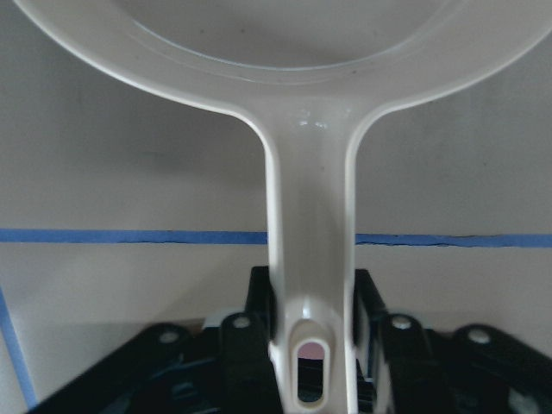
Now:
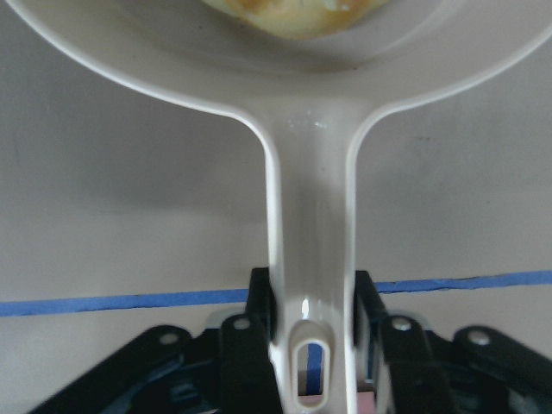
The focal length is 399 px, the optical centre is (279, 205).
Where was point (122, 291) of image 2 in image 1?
[157, 226]
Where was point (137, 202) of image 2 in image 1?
[175, 146]
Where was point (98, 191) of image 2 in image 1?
[143, 135]
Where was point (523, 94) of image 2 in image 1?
[518, 66]
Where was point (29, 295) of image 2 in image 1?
[79, 225]
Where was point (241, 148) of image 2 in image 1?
hidden
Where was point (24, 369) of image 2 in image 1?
[68, 293]
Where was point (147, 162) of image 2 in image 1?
[185, 111]
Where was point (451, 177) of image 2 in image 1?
[451, 139]
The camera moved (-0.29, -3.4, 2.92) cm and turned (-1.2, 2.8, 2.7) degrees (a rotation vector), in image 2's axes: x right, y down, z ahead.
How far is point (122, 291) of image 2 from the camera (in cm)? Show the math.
In image 1: (157, 226)
Lens distortion: small
Without the rotation = (157, 226) rotated by (1.2, -2.8, -2.7) degrees = (136, 224)
Shift in y = 224 - 291 = -67 px
Pixels from centre = 224 - 205 = 19 px
Depth = (focal length * move down - pixels from centre * move ahead) / shift = (399 * (-3.4) - 19 * 2.92) / (-67) = (-1356.6 - 55.48) / (-67) = -1412.08 / (-67) = 21.1 cm
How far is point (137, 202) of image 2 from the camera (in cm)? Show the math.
In image 1: (175, 146)
Lens distortion: small
Without the rotation = (175, 146) rotated by (1.2, -2.8, -2.7) degrees = (151, 142)
Shift in y = 142 - 202 = -60 px
Pixels from centre = 142 - 205 = -63 px
Depth = (focal length * move down - pixels from centre * move ahead) / shift = (399 * (-3.4) - (-63) * 2.92) / (-60) = (-1356.6 - (-183.96)) / (-60) = -1172.64 / (-60) = 19.5 cm
